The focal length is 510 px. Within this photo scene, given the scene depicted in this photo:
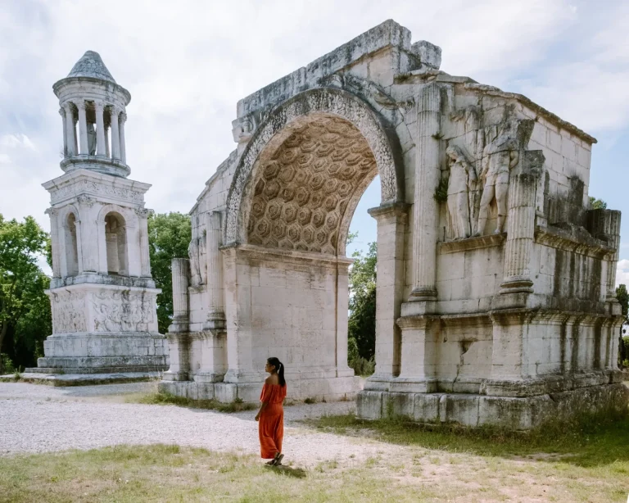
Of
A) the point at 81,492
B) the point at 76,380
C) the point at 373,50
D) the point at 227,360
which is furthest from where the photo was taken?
the point at 76,380

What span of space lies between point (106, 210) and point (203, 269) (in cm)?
963

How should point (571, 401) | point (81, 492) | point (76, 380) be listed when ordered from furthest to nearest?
1. point (76, 380)
2. point (571, 401)
3. point (81, 492)

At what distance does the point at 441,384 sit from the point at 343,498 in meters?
3.54

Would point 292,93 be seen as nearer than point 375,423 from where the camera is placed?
No

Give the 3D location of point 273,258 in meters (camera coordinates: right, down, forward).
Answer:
(-0.94, 0.16, 11.69)

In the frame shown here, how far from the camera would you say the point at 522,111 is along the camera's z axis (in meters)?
7.43

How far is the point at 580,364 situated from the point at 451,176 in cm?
351

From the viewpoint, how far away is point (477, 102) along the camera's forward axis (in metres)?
7.75

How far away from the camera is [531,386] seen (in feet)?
21.7

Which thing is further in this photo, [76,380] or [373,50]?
[76,380]

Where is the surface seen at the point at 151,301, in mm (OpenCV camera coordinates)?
(-6531, 1991, 20625)

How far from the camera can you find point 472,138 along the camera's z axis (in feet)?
24.8

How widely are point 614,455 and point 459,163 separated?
4.21 meters

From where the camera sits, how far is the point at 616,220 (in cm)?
854

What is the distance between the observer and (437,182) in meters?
7.84

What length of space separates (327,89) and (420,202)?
3.16 m

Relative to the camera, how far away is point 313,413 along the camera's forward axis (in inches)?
396

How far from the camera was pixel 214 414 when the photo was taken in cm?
978

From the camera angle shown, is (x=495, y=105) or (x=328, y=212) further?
(x=328, y=212)

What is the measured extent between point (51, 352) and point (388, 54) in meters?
17.0

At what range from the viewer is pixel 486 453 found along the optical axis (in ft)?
19.7

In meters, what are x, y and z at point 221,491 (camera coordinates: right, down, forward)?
(-0.86, 2.21, 4.74)
